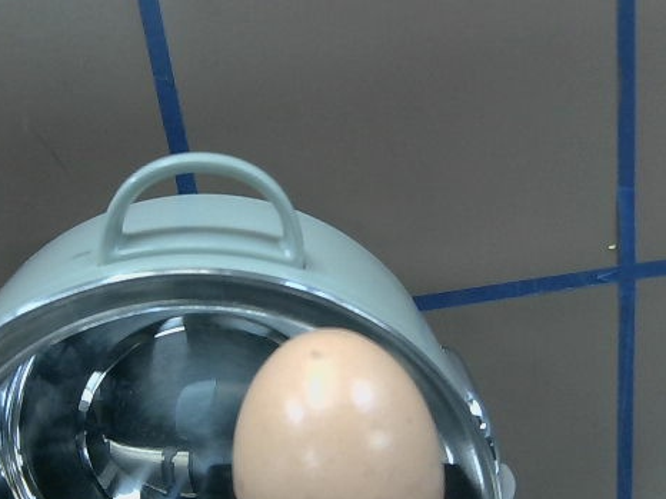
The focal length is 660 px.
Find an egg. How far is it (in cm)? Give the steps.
Location: (338, 448)
Edges: (233, 467), (442, 467)
Apparent size = 442 - 233 = 209 px
Actual size: about 4.4 cm
Depth = focal length * actual size / apparent size = 660 * 4.4 / 209 = 13.9 cm
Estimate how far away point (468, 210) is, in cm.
36.5
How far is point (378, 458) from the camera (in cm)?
13.1
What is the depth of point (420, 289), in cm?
37.6
